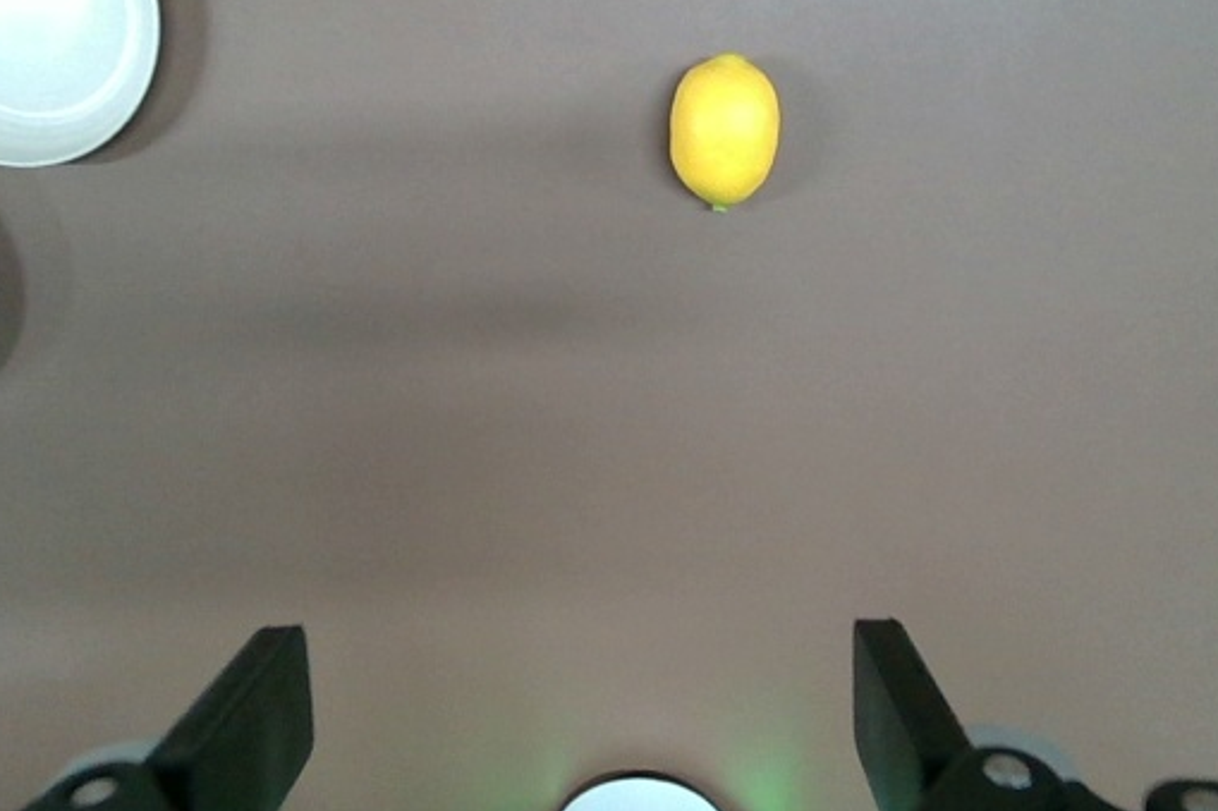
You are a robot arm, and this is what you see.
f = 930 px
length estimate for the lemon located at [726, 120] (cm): 8.8
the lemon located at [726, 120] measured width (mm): 61
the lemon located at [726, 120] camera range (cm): 51.4
